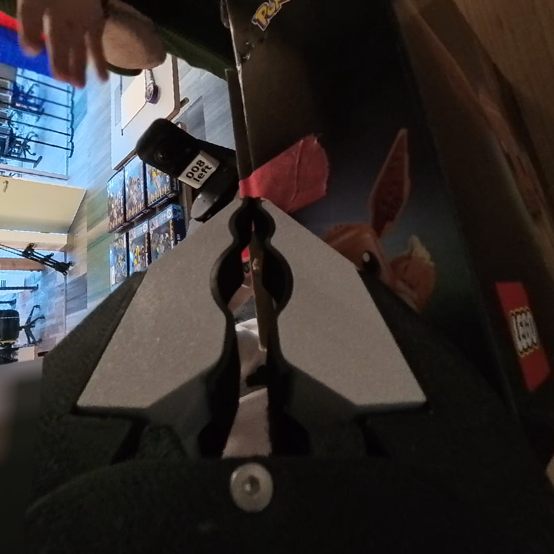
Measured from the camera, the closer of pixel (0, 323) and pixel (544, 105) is pixel (544, 105).
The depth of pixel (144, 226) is 175 cm.
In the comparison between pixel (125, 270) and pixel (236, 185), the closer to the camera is pixel (236, 185).
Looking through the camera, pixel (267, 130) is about 15 cm away.
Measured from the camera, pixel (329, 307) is 9 cm away.
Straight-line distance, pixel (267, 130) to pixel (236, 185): 20 cm.
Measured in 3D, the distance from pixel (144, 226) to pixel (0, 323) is 450 cm.
